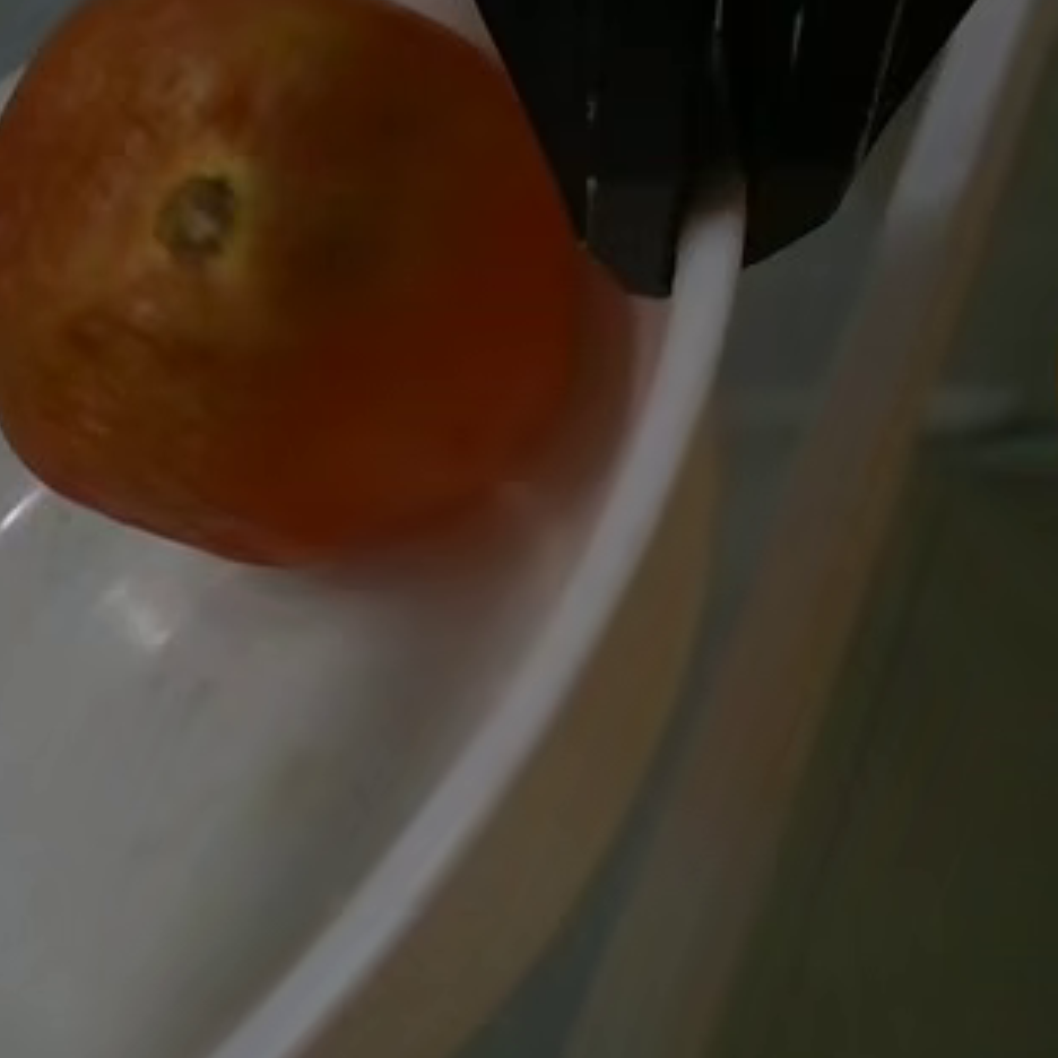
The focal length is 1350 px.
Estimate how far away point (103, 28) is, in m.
0.13
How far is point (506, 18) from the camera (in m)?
0.07
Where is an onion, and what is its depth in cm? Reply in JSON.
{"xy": [262, 259], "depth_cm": 11.8}
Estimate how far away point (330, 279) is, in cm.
12.0
